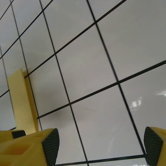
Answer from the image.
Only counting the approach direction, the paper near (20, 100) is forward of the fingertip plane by 20.8 centimetres.
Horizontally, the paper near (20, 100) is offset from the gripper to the left.
